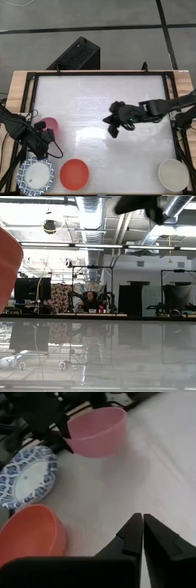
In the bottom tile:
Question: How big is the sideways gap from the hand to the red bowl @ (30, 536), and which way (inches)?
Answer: Roughly 8.7 inches left for the red bowl @ (30, 536).

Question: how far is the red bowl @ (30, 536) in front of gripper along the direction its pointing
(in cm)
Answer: Still 23.8 centimeters.

